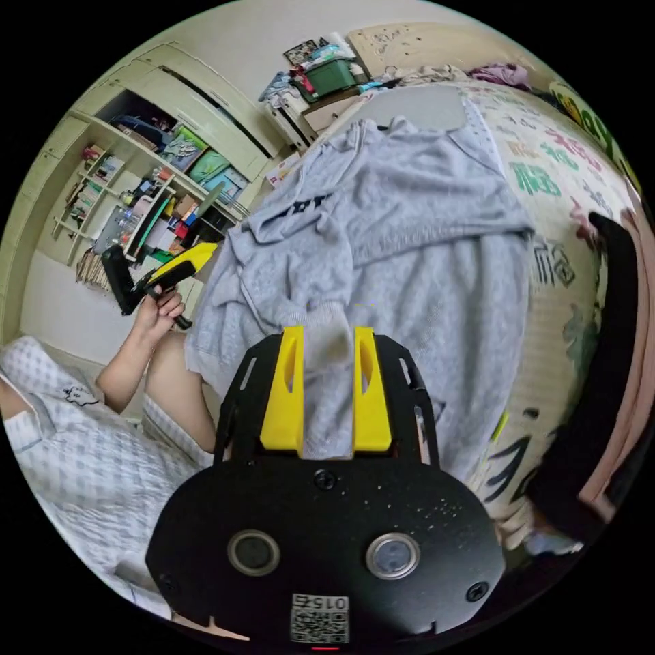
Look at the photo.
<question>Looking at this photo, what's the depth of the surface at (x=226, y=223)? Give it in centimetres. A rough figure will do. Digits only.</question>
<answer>164</answer>
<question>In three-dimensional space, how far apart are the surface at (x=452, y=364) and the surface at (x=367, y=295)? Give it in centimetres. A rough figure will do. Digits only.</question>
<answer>11</answer>
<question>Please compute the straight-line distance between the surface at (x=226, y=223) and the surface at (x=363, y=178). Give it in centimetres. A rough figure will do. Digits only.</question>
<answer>198</answer>
